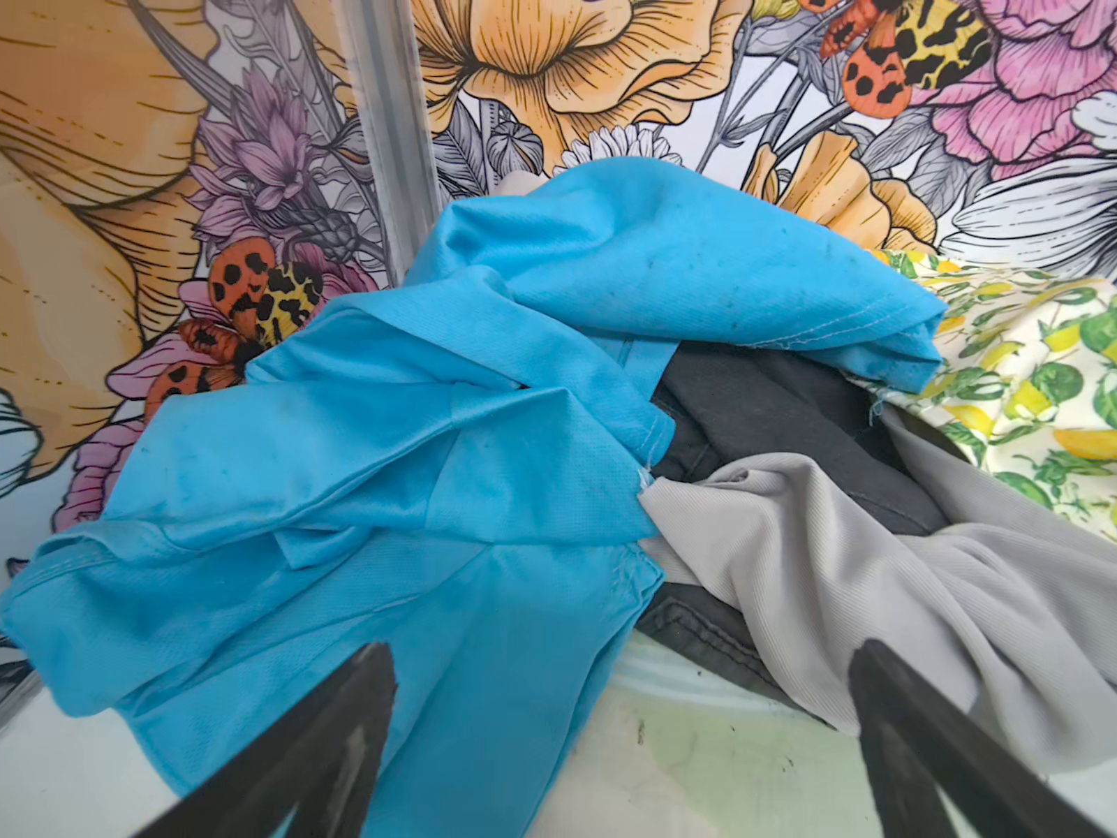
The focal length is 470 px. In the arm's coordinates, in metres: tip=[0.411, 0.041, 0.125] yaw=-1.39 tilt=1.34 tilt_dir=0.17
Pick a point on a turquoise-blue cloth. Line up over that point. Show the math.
Turquoise-blue cloth: pixel (396, 496)
Spot straight below the gripper: (594, 818)
Error right in the picture ≈ -0.091 m
Error up in the picture ≈ 0.093 m
Picture right, in the arm's axes = (cos(yaw), sin(yaw)) = (cos(-1.39), sin(-1.39)) = (0.180, -0.984)
Picture up, in the arm's axes = (-sin(yaw), cos(yaw)) = (0.984, 0.180)
Move = error right · picture right + error up · picture up = -0.091 · (0.180, -0.984) + 0.093 · (0.984, 0.180) = (0.075, 0.106) m
Goal = tip + move = (0.411, 0.041) + (0.075, 0.106) = (0.486, 0.147) m
Distance to move = √(0.075² + 0.106²) = 0.130 m
Lined up to begin with (within 0.02 m)? 0.130 ≥ 0.02, so no
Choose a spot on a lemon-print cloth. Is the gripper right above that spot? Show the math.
Lemon-print cloth: pixel (1071, 399)
Spot straight below the gripper: (594, 818)
Error right in the picture ≈ 0.214 m
Error up in the picture ≈ 0.128 m
Picture right, in the arm's axes = (cos(yaw), sin(yaw)) = (cos(-1.39), sin(-1.39)) = (0.180, -0.984)
Picture up, in the arm's axes = (-sin(yaw), cos(yaw)) = (0.984, 0.180)
Move = error right · picture right + error up · picture up = 0.214 · (0.180, -0.984) + 0.128 · (0.984, 0.180) = (0.164, -0.188) m
Goal = tip + move = (0.411, 0.041) + (0.164, -0.188) = (0.575, -0.147) m
Distance to move = √(0.164² + (-0.188)²) = 0.249 m
Lined up (within 0.02 m)? 0.249 ≥ 0.02, so no
